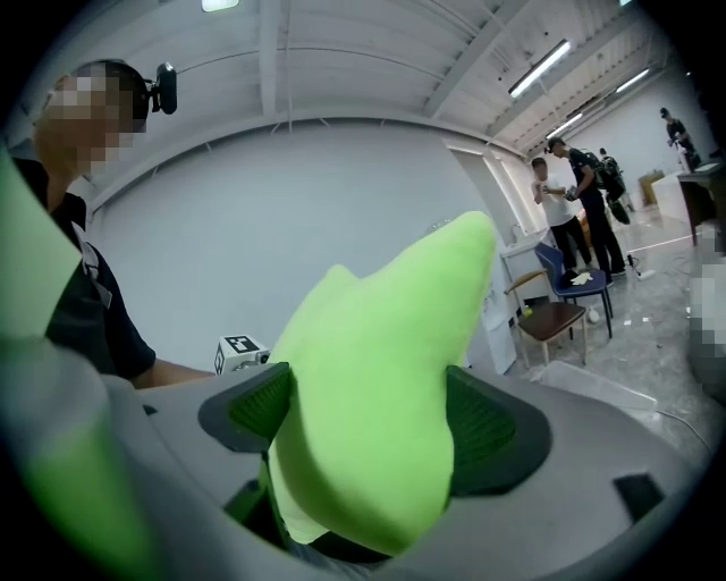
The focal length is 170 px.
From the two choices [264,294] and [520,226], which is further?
[520,226]

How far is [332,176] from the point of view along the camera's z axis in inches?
45.55

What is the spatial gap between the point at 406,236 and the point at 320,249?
651mm

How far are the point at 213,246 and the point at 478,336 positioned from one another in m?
1.846

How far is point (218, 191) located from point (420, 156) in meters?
1.891

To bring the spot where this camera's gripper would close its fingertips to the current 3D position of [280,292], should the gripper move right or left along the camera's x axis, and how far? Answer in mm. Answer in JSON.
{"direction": "left", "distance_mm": 474}

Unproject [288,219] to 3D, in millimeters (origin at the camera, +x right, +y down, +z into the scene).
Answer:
(-489, -426, 1001)

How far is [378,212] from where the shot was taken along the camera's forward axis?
1.217 meters

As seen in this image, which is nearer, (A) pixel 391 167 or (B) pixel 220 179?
(B) pixel 220 179

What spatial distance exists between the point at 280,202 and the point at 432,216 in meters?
1.219

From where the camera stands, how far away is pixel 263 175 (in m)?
0.991

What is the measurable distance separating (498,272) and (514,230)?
2.588 feet

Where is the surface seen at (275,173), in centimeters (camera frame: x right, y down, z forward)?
(-65.1, -81.7, 102.0)

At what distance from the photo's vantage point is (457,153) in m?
2.099

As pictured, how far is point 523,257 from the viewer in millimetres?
1409

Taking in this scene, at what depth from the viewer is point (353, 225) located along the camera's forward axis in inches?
44.62

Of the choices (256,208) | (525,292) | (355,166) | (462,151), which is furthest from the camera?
(462,151)

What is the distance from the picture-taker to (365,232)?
1.155 m

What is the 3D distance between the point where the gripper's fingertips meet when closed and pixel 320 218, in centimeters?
112.2

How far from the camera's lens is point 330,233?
1.073 m

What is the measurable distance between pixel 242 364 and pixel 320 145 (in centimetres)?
162.4

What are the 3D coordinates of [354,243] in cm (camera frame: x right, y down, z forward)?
(-7.2, -28.5, 111.4)

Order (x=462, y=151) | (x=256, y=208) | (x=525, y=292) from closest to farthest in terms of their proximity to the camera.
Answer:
(x=256, y=208) → (x=525, y=292) → (x=462, y=151)

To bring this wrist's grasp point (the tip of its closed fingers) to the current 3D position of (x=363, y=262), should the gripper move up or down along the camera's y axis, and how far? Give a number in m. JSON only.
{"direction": "up", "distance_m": 0.208}

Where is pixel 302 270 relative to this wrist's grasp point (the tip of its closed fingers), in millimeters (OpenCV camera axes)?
(-366, -146, 870)

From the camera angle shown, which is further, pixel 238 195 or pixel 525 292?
pixel 525 292

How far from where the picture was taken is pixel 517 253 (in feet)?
4.772
